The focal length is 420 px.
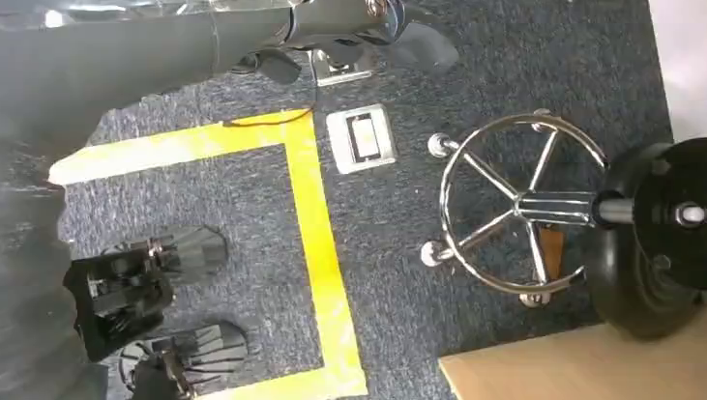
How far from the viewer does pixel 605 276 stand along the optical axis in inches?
25.28

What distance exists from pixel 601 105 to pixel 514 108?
17.9cm

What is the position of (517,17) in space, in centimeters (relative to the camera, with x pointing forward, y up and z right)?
(81.8, 36.0, 32.4)

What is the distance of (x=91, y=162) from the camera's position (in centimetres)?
76.4

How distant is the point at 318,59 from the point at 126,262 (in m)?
0.539

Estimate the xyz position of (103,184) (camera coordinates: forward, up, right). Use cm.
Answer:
(76.5, 2.9, -45.7)

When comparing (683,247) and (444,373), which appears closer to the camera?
(683,247)

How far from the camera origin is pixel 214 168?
780 mm

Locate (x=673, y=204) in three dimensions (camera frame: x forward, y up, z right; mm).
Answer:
(392, -4, 302)

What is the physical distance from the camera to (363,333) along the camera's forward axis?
798 millimetres

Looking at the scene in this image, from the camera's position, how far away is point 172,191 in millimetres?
774

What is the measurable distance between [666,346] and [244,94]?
87.1 cm

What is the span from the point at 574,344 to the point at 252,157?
687mm

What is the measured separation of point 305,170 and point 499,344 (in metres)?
0.504

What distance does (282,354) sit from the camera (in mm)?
786

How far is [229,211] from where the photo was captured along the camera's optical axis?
2.563ft

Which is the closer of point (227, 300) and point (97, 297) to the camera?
point (97, 297)

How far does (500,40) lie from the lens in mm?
816

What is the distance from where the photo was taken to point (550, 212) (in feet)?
2.049

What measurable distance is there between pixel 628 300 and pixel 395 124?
1.598 feet

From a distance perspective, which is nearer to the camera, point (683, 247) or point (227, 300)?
point (683, 247)
